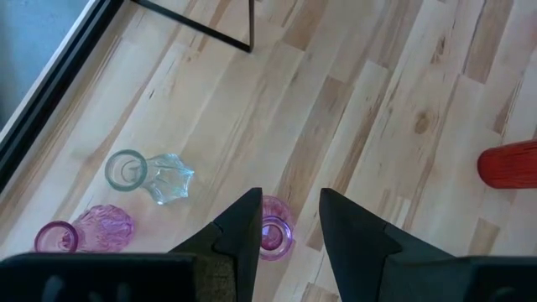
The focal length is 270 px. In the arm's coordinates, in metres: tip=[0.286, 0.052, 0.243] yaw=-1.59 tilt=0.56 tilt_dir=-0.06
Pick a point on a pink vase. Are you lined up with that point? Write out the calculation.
Pink vase: pixel (274, 236)
Where the gripper would land: (273, 208)
Offset right in the image ≈ -0.004 m
Offset up in the image ≈ -0.023 m
Image right, in the arm's axes = (cos(yaw), sin(yaw)) = (cos(-1.59), sin(-1.59)) = (-0.019, -1.000)
Image up, in the arm's axes = (-sin(yaw), cos(yaw)) = (1.000, -0.019)
Move = offset right · image right + offset up · image up = -0.004 · (-0.019, -1.000) + (-0.023) · (1.000, -0.019) = (-0.023, 0.004) m
New position = tip + move = (0.286, 0.052) + (-0.023, 0.004) = (0.263, 0.056) m
Length of the move = √((-0.023)² + 0.004²) = 0.023 m
Lined up (within 0.02 m)? 0.023 ≥ 0.02, so no
